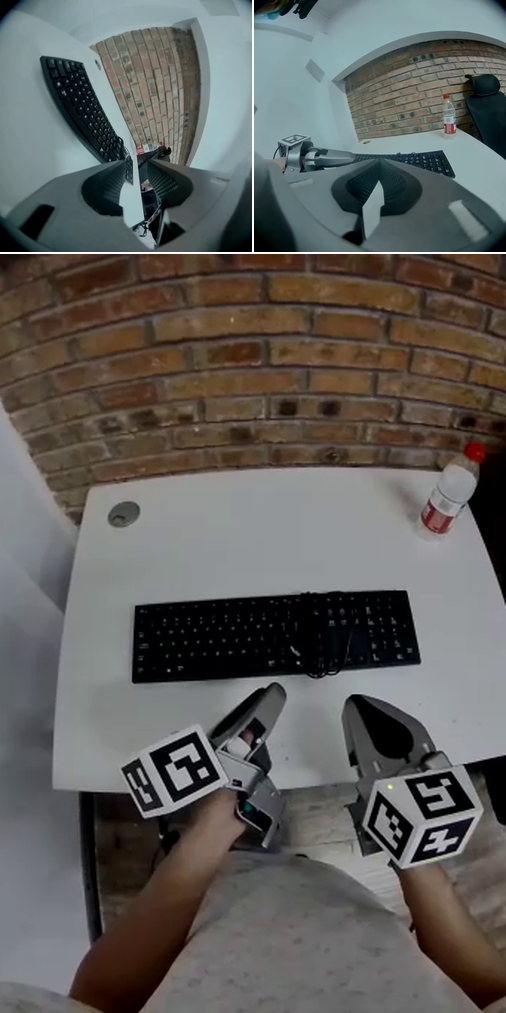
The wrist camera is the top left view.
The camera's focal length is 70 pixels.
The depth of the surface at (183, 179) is 0.036m.
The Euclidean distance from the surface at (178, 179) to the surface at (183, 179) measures 0.005m.
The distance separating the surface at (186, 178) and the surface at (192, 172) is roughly 0.009m.
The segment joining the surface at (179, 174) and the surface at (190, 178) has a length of 0.009m.
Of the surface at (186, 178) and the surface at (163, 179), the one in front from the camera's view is the surface at (186, 178).
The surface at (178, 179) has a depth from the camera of 0.040m.
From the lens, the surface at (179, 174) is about 0.041m away.
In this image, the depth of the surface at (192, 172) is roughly 0.037m.
